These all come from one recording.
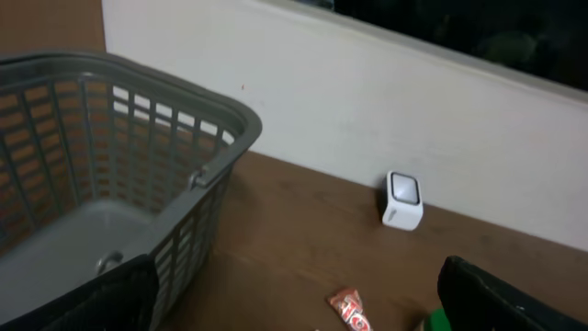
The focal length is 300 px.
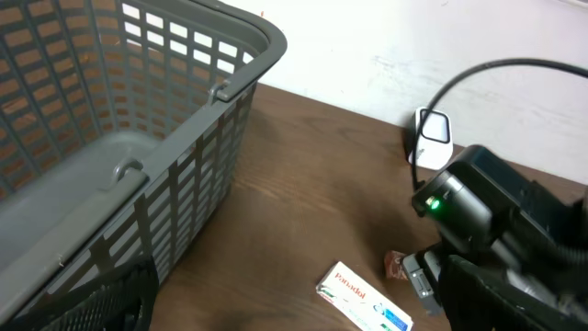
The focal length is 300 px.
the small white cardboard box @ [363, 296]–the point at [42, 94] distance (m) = 0.490
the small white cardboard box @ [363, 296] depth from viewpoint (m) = 0.403
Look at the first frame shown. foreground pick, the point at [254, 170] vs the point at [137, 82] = point at [137, 82]
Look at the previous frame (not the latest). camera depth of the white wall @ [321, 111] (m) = 0.723
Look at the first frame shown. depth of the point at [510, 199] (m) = 0.778
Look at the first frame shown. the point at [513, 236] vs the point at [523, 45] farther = point at [513, 236]
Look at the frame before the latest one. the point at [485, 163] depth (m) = 0.735
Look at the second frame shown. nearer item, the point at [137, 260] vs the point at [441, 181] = point at [137, 260]
